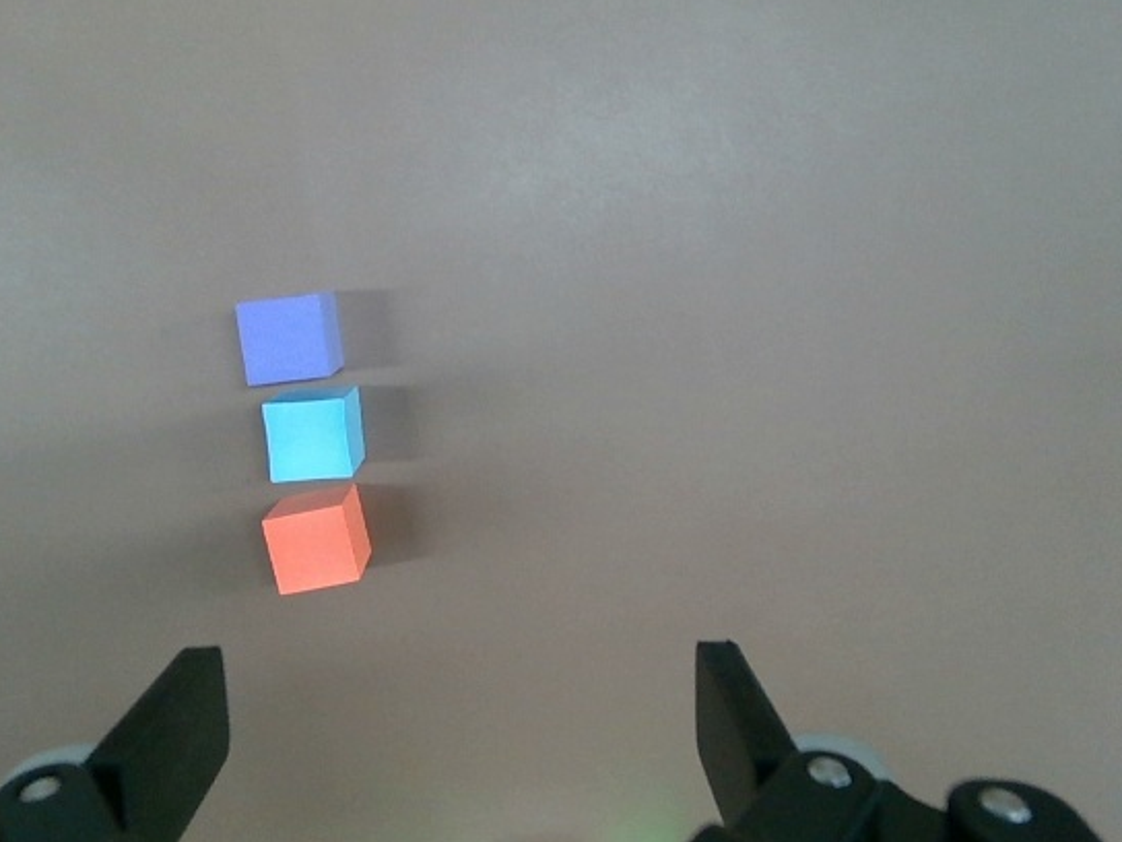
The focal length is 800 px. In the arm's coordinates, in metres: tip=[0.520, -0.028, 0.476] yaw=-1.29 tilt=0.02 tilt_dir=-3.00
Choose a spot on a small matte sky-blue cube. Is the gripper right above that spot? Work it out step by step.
Small matte sky-blue cube: pixel (314, 426)
Where the gripper would land: (496, 361)
Error right in the picture ~ -0.134 m
Error up in the picture ~ -0.039 m
Picture right, in the arm's axes = (cos(yaw), sin(yaw)) = (cos(-1.29), sin(-1.29)) = (0.277, -0.961)
Picture up, in the arm's axes = (-sin(yaw), cos(yaw)) = (0.961, 0.277)
Move = error right * picture right + error up * picture up = -0.134 * (0.277, -0.961) + (-0.039) * (0.961, 0.277) = (-0.075, 0.118) m
Goal = tip + move = (0.520, -0.028) + (-0.075, 0.118) = (0.445, 0.090) m
Distance to move = sqrt((-0.075)**2 + 0.118**2) = 0.140 m
Lined up (within 0.02 m)? 0.140 >= 0.02, so no
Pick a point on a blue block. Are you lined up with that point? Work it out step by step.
Blue block: pixel (287, 333)
Where the gripper would land: (496, 361)
Error right in the picture ~ -0.148 m
Error up in the picture ~ 0.030 m
Picture right, in the arm's axes = (cos(yaw), sin(yaw)) = (cos(-1.29), sin(-1.29)) = (0.277, -0.961)
Picture up, in the arm's axes = (-sin(yaw), cos(yaw)) = (0.961, 0.277)
Move = error right * picture right + error up * picture up = -0.148 * (0.277, -0.961) + 0.030 * (0.961, 0.277) = (-0.012, 0.151) m
Goal = tip + move = (0.520, -0.028) + (-0.012, 0.151) = (0.508, 0.123) m
Distance to move = sqrt((-0.012)**2 + 0.151**2) = 0.151 m
Lined up (within 0.02 m)? 0.151 >= 0.02, so no
